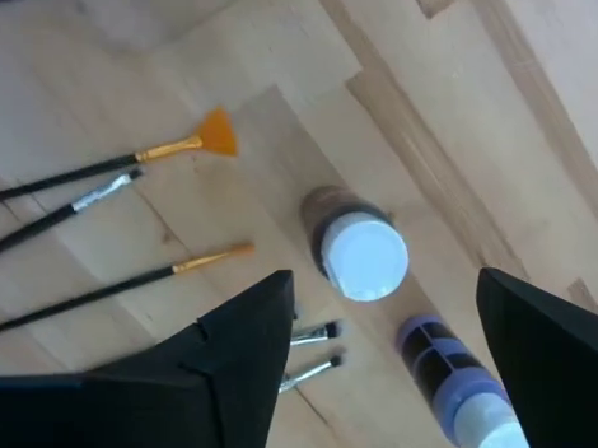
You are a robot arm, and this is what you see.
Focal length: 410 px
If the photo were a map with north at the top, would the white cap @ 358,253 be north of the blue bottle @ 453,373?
yes
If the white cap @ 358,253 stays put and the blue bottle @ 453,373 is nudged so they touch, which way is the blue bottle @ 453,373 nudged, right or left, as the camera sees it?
left
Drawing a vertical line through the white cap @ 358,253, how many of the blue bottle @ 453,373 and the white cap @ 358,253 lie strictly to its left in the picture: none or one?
none
